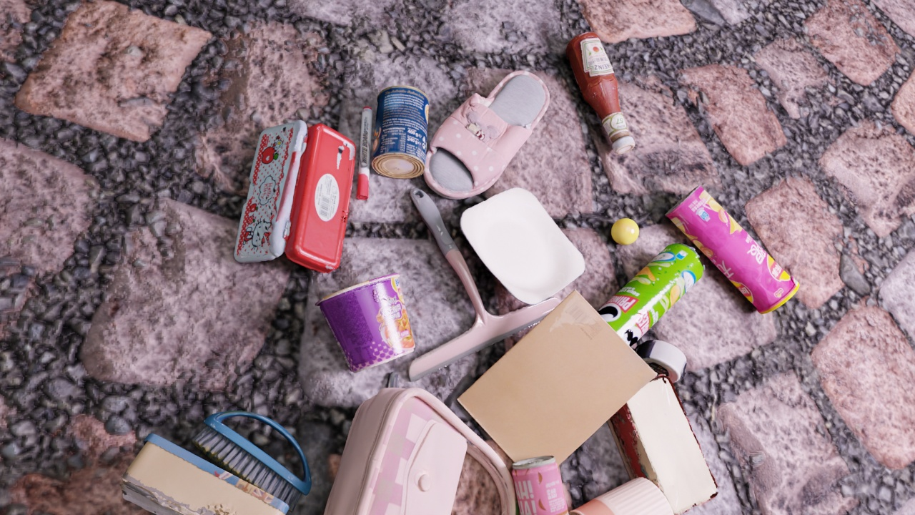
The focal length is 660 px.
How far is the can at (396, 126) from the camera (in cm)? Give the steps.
Opposite edges: (404, 86), (397, 178)
Actual size across the view ~ 13.0 cm
Size in the image = sqrt((404 - 397)**2 + (178 - 86)**2) = 92 px
Depth = focal length * actual size / size in the image = 660 * 13.0 / 92 = 93.3 cm
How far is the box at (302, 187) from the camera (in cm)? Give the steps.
Opposite edges: (322, 124), (298, 264)
Actual size across the view ~ 18.9 cm
Size in the image = sqrt((322 - 298)**2 + (264 - 124)**2) = 142 px
Depth = focal length * actual size / size in the image = 660 * 18.9 / 142 = 87.8 cm
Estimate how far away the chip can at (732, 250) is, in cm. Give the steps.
Opposite edges: (682, 200), (785, 303)
Actual size across the view ~ 22.3 cm
Size in the image = sqrt((785 - 682)**2 + (303 - 200)**2) = 146 px
Depth = focal length * actual size / size in the image = 660 * 22.3 / 146 = 100.8 cm
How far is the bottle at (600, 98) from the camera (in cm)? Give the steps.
Opposite edges: (580, 34), (625, 153)
Actual size across the view ~ 20.5 cm
Size in the image = sqrt((625 - 580)**2 + (153 - 34)**2) = 127 px
Depth = focal length * actual size / size in the image = 660 * 20.5 / 127 = 106.5 cm
